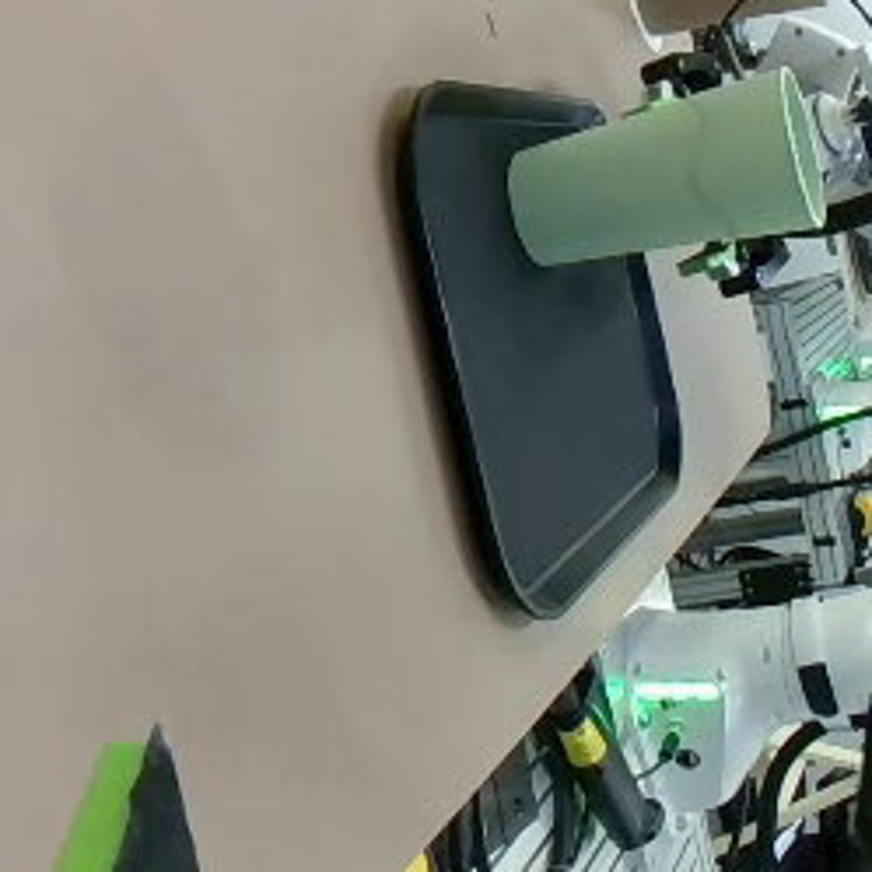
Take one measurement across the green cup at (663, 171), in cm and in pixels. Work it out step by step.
Real span ~ 7.4 cm
Opposite edges: (650, 105), (678, 246)
Apparent span = sqrt((678 - 650)**2 + (246 - 105)**2) = 144 px
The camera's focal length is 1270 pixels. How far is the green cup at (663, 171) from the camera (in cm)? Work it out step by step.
Distance from the camera = focal length * real span / apparent span = 1270 * 7.4 / 144 = 65.3 cm
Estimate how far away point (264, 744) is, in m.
0.388
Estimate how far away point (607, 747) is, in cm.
93.4
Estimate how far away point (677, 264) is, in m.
1.025
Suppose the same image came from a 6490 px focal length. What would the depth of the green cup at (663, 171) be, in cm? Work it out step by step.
Distance from the camera = focal length * real span / apparent span = 6490 * 7.4 / 144 = 333.5 cm
